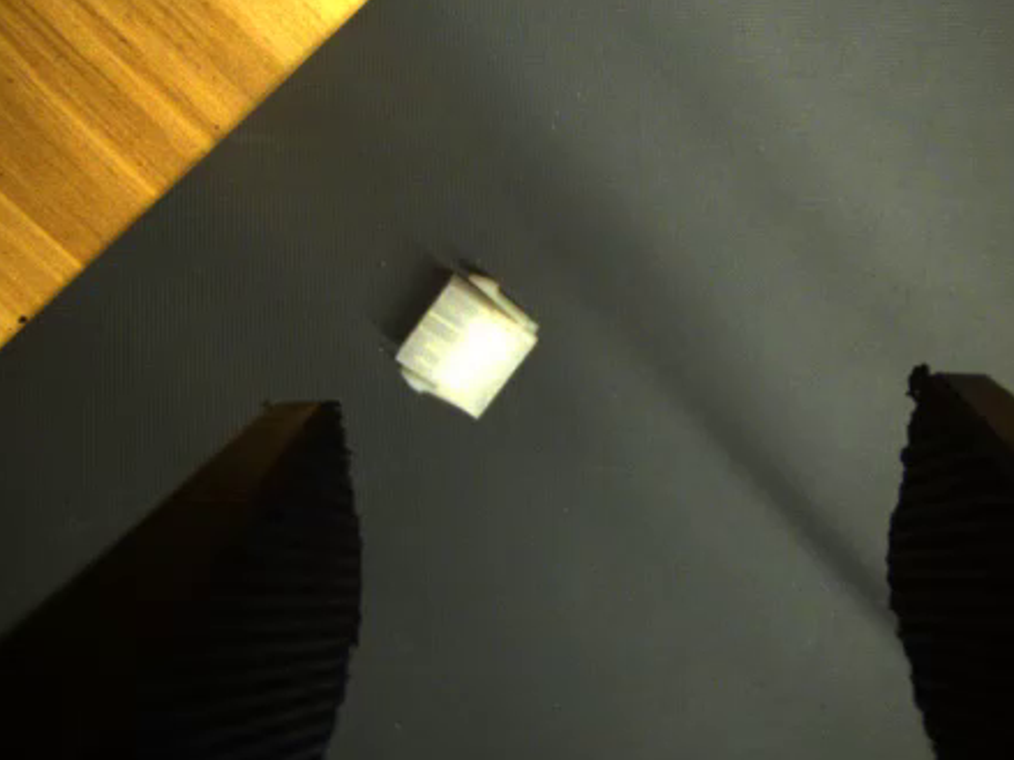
Q: What width must the gripper clear to close on the white terminal? I need it in mm.
A: About 21 mm.
Q: What's the distance to the white terminal from the camera position? I need it in mm.
A: About 284 mm.
